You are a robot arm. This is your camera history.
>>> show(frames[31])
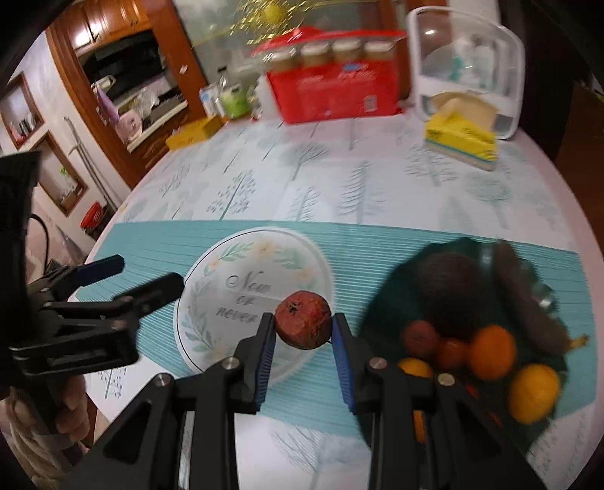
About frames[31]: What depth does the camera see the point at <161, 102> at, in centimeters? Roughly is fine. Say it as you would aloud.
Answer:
One hundred twenty-eight centimetres
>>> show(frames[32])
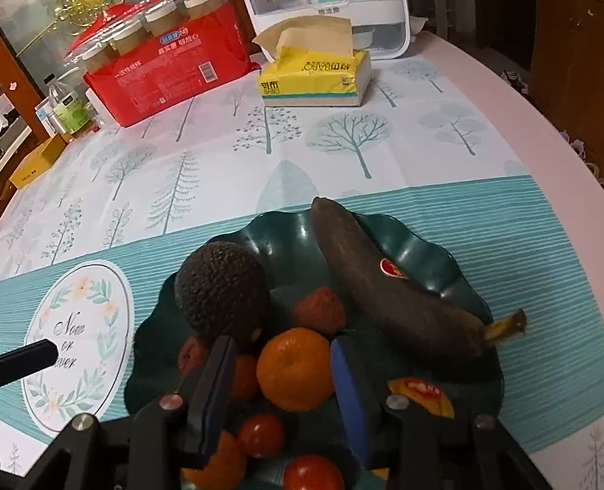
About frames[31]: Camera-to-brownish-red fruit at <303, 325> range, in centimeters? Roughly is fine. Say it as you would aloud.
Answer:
Eleven centimetres
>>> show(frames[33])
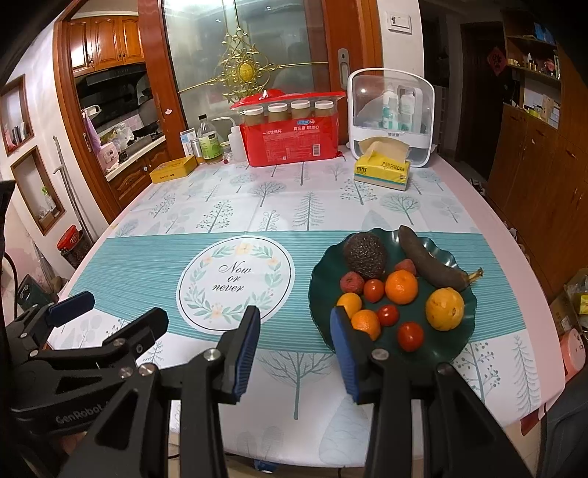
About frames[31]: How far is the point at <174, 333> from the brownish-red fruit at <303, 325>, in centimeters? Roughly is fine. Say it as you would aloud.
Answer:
Twenty-two centimetres
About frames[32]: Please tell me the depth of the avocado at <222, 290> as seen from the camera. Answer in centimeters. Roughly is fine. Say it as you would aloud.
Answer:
Sixteen centimetres
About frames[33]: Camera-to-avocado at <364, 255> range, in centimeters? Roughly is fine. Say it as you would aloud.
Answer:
Twenty-eight centimetres
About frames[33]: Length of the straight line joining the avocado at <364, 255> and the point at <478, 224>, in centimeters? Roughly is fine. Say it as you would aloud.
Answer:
Thirty-four centimetres
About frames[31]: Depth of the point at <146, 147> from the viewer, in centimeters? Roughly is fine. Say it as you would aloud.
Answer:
One hundred fourteen centimetres
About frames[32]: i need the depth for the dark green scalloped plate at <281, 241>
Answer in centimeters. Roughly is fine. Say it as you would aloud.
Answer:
Twenty-two centimetres
